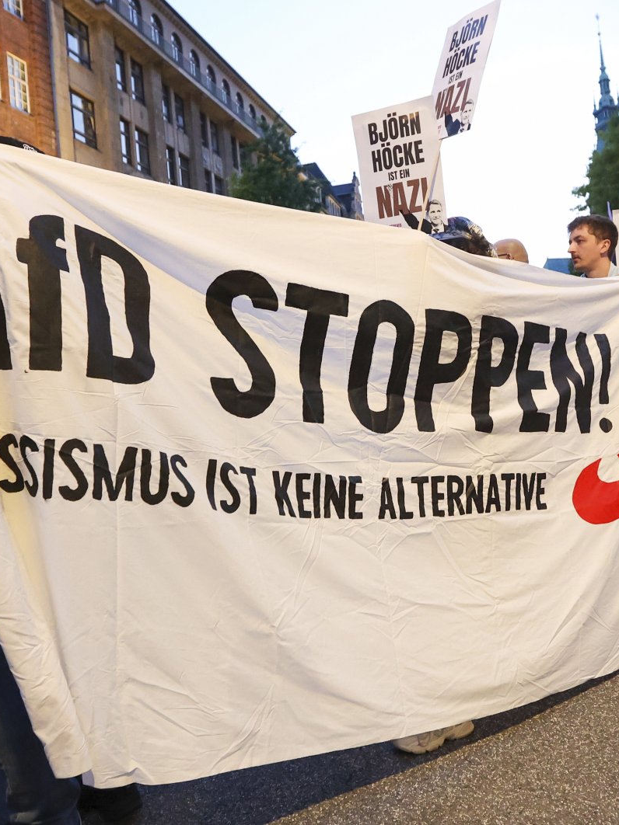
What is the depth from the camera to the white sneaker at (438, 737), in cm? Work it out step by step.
Edges: (394, 748), (474, 727)
True size across the line of sight ≈ 30.1 cm
Size in the image = sqrt((474 - 394)^2 + (748 - 727)^2) = 83 px
Focal length ≈ 880 px
Distance from the camera = focal length * true size / size in the image = 880 * 30.1 / 83 = 319.1 cm
